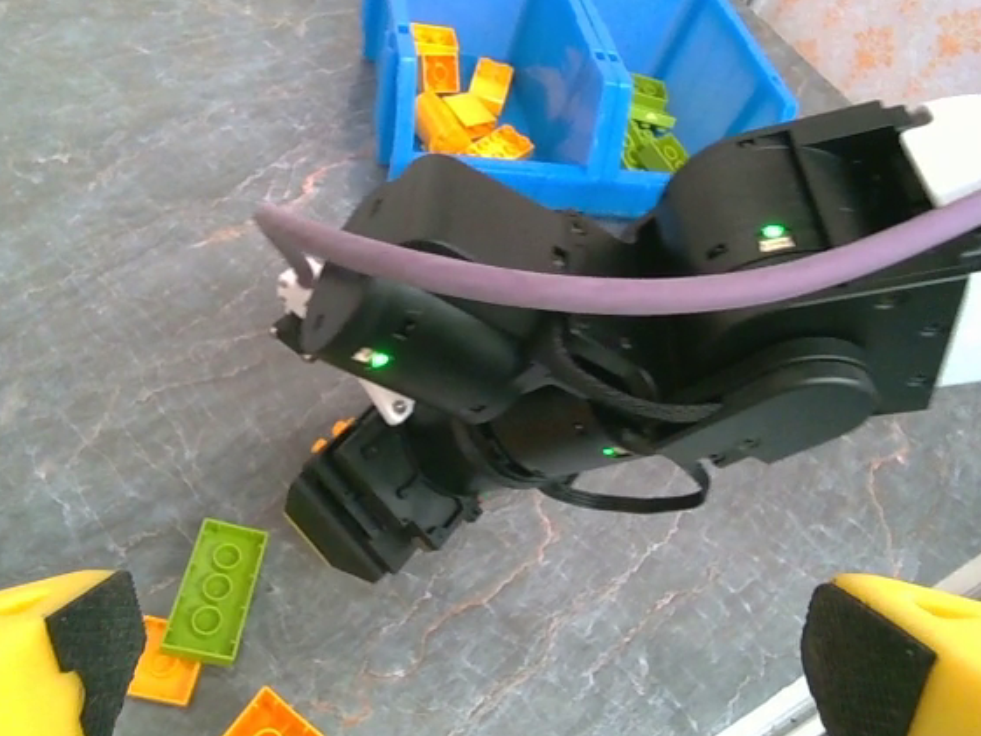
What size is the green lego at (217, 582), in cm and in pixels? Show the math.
Real size ≈ 6.4 cm
Opposite edges: (197, 659), (233, 526)
Size in the image = √((233 - 197)² + (659 - 526)²) = 138 px
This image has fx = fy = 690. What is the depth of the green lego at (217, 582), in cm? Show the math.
Depth = focal length · real size / size in the image = 690 · 6.4 / 138 = 32.0 cm
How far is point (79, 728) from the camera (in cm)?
8.1
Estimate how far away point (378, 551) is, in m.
0.295
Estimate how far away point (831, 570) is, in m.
0.421
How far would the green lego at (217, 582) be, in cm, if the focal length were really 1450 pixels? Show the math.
Depth = focal length · real size / size in the image = 1450 · 6.4 / 138 = 67.2 cm
